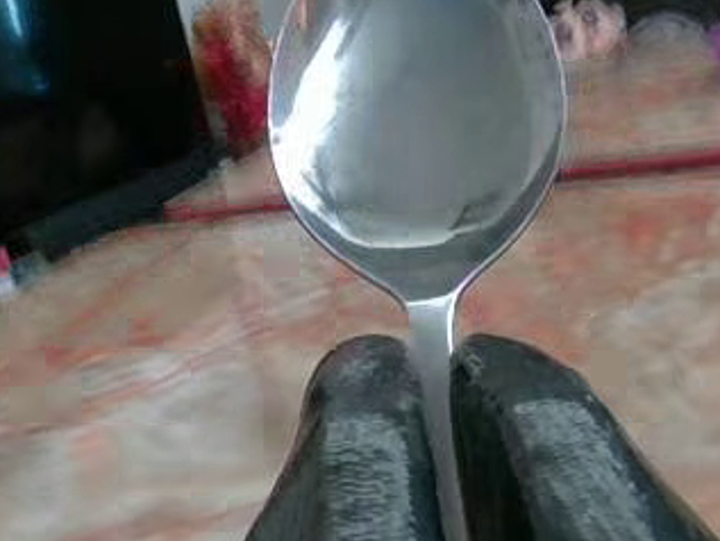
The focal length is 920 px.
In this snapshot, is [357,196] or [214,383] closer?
[357,196]

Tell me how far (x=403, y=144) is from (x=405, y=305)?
0.071 feet

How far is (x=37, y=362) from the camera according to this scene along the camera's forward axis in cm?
70.9

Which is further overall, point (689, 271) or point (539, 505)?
point (689, 271)

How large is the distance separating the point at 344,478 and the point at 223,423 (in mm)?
467

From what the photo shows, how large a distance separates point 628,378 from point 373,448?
43.8 centimetres

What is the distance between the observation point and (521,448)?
71mm

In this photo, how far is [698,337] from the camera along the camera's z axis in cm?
51.6

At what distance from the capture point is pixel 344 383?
86mm

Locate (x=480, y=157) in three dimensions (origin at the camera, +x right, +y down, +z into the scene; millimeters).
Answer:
(15, -14, 120)

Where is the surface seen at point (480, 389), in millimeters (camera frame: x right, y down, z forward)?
(11, 11, 85)

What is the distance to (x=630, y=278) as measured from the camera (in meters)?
0.622

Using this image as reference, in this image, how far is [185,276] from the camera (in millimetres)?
858

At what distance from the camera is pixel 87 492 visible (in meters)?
0.475

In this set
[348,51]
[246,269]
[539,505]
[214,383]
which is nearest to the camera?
[539,505]

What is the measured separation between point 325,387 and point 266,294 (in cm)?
66.7

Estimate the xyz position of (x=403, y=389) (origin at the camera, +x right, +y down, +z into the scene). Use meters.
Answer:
(0.004, 0.011, 0.085)

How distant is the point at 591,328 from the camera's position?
1.819ft

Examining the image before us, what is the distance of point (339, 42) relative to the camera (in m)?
0.126

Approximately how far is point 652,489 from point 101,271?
3.010 feet

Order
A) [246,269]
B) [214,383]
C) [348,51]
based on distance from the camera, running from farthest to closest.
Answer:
[246,269] > [214,383] > [348,51]
